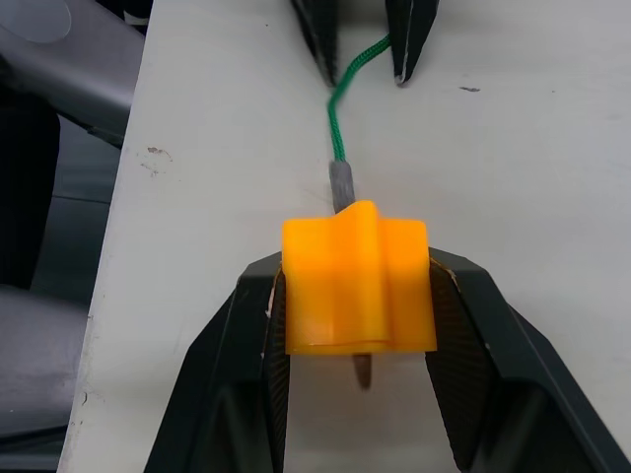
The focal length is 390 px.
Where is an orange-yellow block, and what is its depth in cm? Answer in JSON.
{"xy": [356, 265], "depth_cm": 7.7}
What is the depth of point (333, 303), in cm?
7.9
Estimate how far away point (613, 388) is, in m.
0.095
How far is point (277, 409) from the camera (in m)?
0.065
